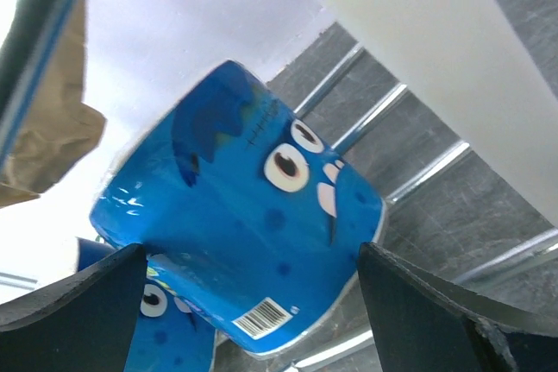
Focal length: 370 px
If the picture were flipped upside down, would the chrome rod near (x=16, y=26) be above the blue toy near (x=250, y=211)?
No
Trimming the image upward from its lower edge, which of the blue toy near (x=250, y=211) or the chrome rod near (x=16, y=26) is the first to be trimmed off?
The blue toy
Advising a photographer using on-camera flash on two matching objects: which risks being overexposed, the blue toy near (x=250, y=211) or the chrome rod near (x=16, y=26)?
The chrome rod
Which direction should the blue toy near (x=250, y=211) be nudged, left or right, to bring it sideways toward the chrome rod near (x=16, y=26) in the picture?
Left
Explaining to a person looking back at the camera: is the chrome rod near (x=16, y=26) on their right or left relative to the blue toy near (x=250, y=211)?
Right
